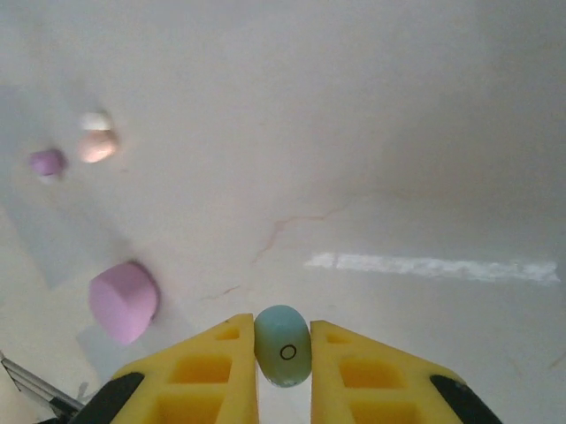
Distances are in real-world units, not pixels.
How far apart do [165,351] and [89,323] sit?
0.971 feet

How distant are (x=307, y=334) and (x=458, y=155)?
0.211 ft

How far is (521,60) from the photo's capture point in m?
0.081

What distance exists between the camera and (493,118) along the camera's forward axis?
0.089 meters

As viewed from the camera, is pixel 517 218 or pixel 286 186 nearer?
pixel 517 218

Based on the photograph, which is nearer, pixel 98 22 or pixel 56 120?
pixel 98 22

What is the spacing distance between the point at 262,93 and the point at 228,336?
0.083m

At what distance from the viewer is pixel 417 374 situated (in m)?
0.063

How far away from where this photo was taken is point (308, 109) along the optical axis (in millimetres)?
116

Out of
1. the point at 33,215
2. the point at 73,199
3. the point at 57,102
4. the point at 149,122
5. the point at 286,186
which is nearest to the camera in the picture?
the point at 286,186

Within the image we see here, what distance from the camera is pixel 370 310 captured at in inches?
5.36

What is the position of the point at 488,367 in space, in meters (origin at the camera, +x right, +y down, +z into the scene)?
(0.071, 0.054, 0.119)

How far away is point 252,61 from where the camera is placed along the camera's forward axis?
0.392 feet

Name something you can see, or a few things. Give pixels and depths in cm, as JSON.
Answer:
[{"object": "blue earbud", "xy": [283, 347], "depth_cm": 8.2}]

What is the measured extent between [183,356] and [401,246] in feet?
0.260

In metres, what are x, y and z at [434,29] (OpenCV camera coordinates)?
(0.039, -0.047, 0.088)

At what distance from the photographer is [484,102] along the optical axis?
8.9 centimetres

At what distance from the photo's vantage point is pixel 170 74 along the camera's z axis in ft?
0.464
